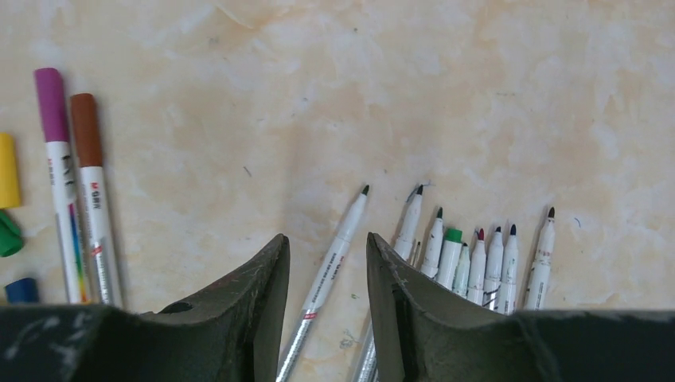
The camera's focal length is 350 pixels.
the magenta cap seen at column 48, row 76 along-axis offset from the jaw tips:
95 mm
gripper tip distance to the pen seen at column 83, row 103:
163 mm
gap fingertips the blue cap seen at column 21, row 290:
177 mm
